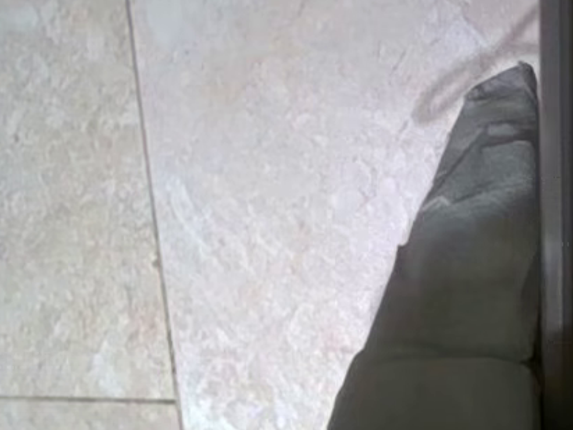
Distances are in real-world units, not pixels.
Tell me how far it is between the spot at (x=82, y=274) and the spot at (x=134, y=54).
Roughly 0.180 m

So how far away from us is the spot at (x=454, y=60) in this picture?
Roughly 0.604 m

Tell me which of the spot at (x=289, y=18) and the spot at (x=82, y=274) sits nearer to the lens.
The spot at (x=289, y=18)

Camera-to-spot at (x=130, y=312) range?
Roughly 0.756 m

